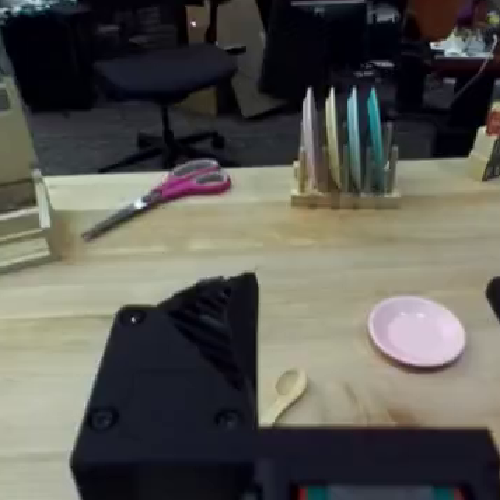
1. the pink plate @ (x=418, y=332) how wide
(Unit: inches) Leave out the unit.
3.0
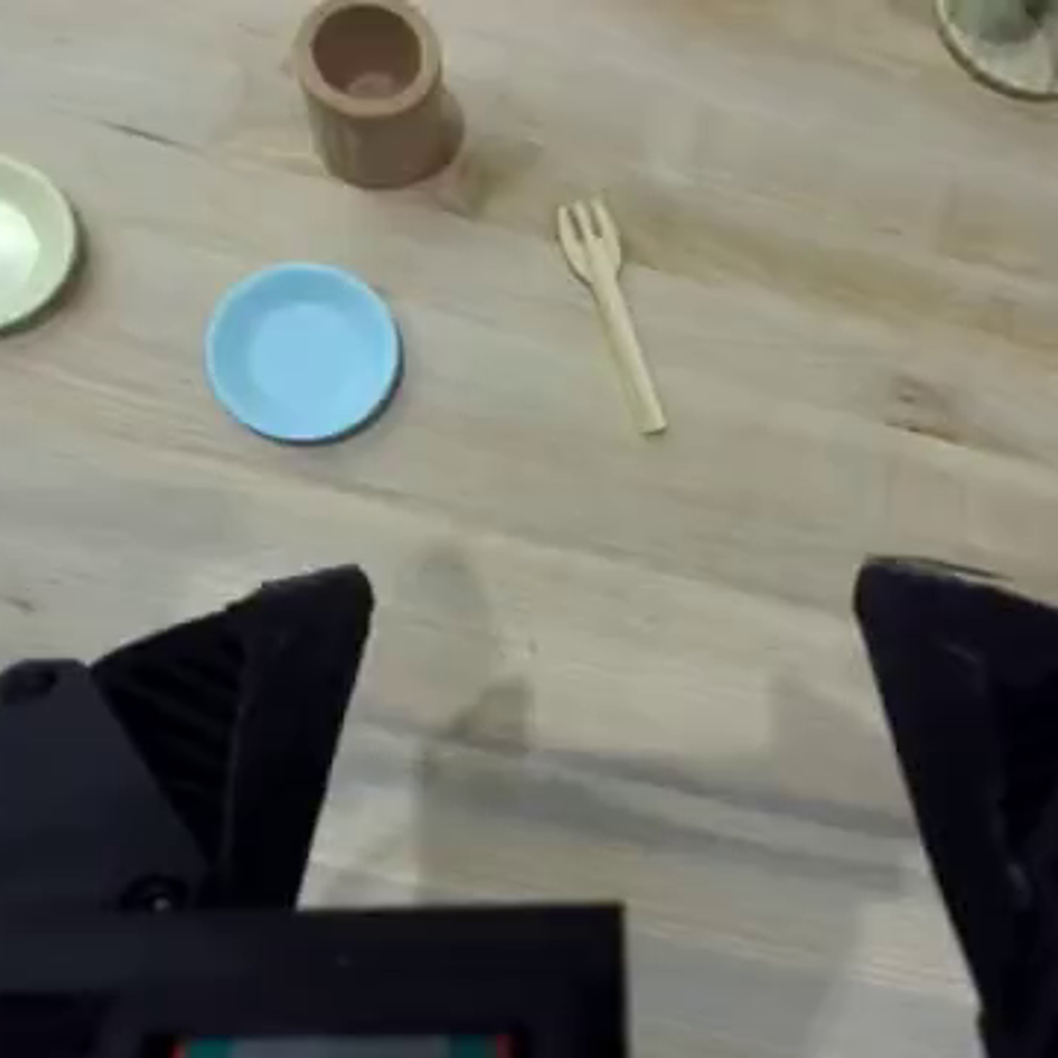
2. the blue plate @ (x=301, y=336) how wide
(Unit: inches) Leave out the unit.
3.1
